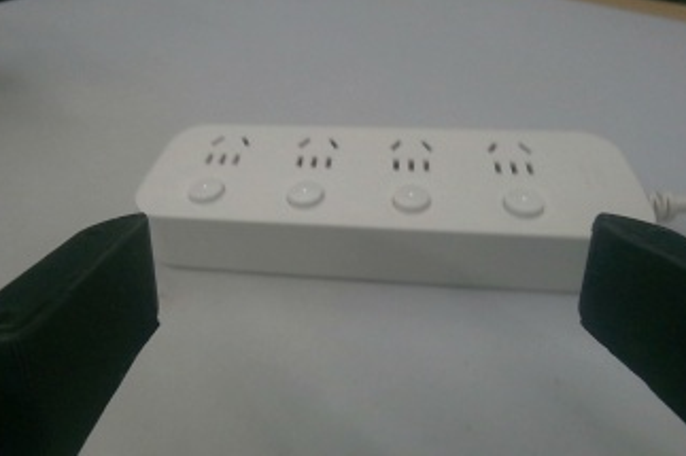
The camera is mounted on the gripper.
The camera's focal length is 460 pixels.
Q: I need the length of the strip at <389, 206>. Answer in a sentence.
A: Judging from the image, the strip at <389, 206> is about 0.200 meters long.
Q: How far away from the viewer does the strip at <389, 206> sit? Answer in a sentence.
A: The strip at <389, 206> is at a depth of 0.180 meters.
